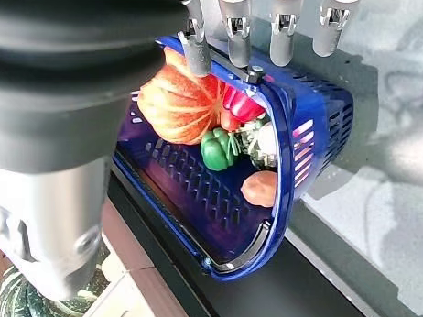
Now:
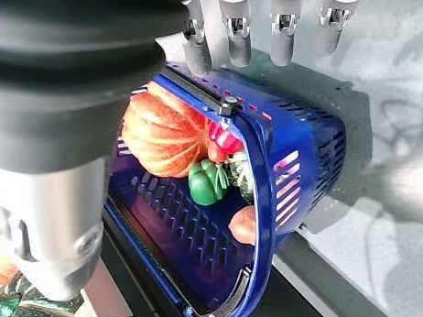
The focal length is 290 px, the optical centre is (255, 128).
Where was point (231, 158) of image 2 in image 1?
[242, 127]
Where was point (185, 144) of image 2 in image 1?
[199, 112]
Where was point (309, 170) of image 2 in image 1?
[321, 139]
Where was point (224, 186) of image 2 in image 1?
[236, 153]
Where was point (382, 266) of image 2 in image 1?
[379, 228]
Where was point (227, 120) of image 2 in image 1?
[253, 88]
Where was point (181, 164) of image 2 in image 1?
[194, 132]
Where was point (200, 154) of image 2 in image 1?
[212, 123]
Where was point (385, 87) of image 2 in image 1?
[395, 61]
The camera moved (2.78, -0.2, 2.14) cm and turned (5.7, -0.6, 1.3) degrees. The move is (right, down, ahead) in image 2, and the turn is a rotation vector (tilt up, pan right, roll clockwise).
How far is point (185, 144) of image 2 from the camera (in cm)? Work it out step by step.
Same point in image 1: (199, 112)
Lens distortion: small
Corrected for the turn = (199, 112) rotated by (-5.7, 0.6, -1.3) degrees = (202, 142)
Shift in x = 202 - 185 = 17 px
Pixels from centre = 202 - 255 = -53 px
Depth = (focal length * move right - pixels from centre * move ahead) / shift = (290 * 2.78 - (-53) * 2.14) / 17 = (806.2 - (-113.42)) / 17 = 919.62 / 17 = 54.1 cm
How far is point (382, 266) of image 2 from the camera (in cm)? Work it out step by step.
Same point in image 1: (379, 228)
Lens distortion: small
Corrected for the turn = (379, 228) rotated by (-5.7, 0.6, -1.3) degrees = (390, 259)
Shift in x = 390 - 382 = 8 px, too small to triangulate
Depth by eye ≈ 61.9 cm
